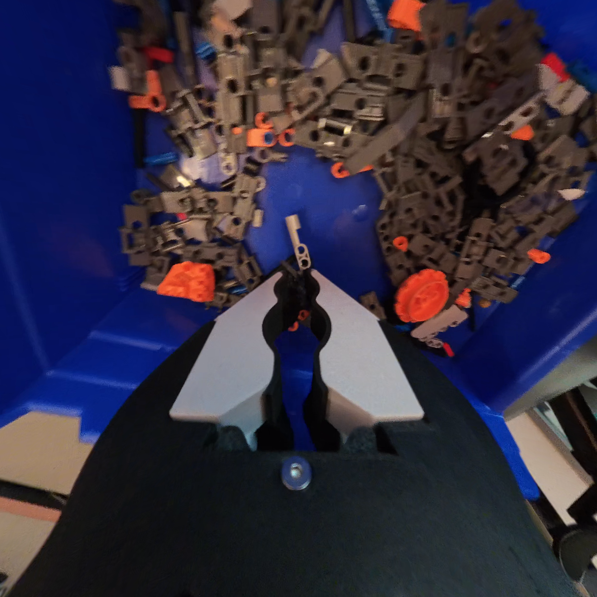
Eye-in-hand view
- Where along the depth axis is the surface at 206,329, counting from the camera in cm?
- 9.1 centimetres
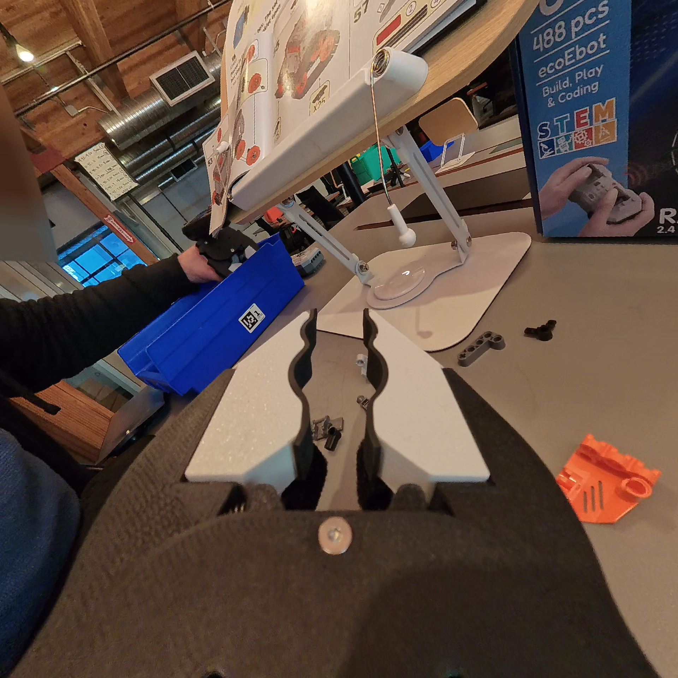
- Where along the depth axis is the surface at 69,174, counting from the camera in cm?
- 349.7 centimetres
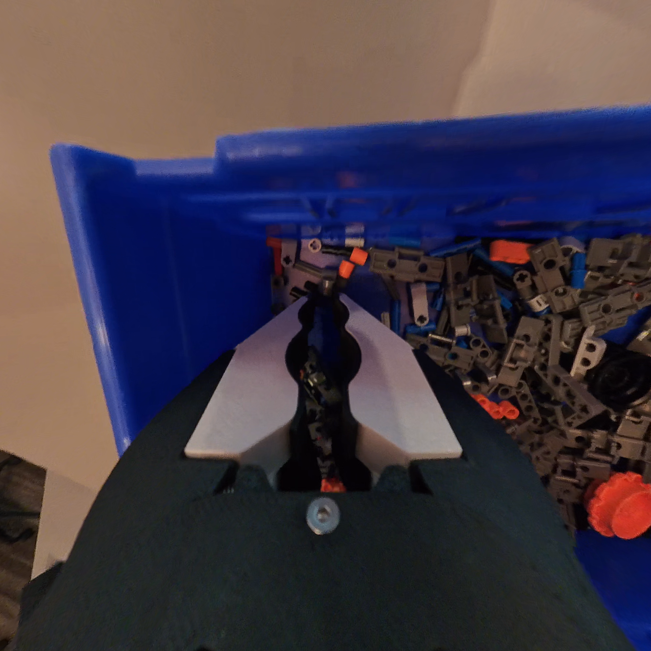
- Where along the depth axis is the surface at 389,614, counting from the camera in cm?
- 3.9 centimetres
